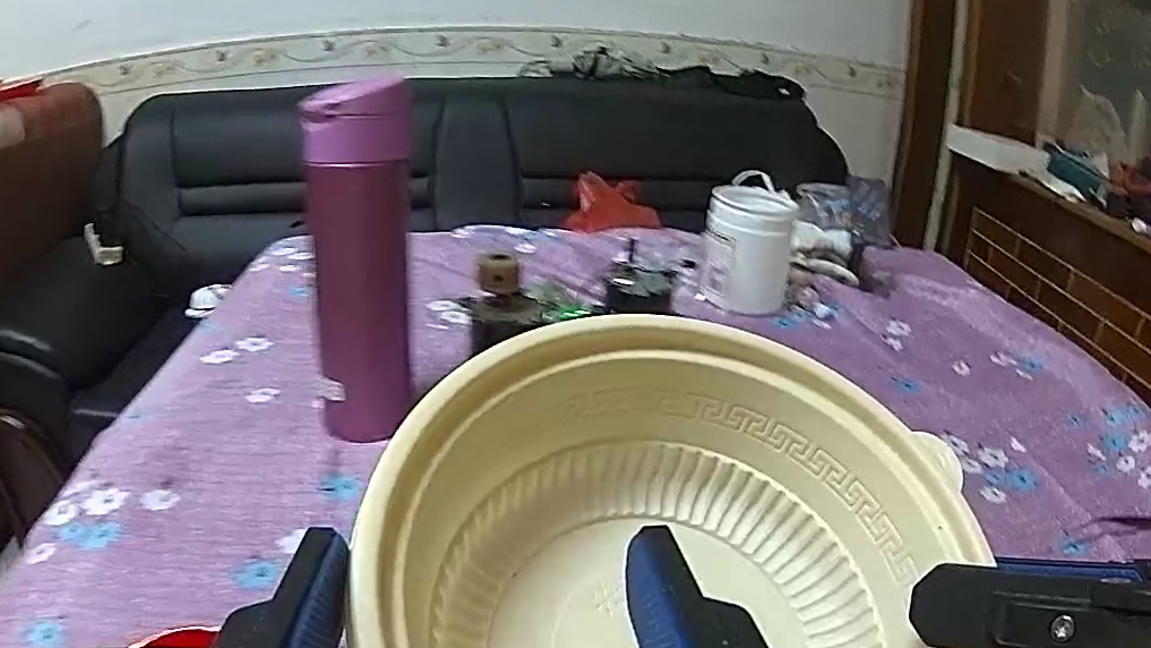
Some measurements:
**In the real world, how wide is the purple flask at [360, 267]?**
approx. 5.5 cm

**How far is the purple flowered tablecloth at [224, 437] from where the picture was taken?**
approx. 42.8 cm

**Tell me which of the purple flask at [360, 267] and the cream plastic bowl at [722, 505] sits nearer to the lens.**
the cream plastic bowl

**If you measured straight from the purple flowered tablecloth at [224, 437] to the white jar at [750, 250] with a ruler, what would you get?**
approx. 47.0 cm

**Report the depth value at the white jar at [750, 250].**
approx. 60.0 cm

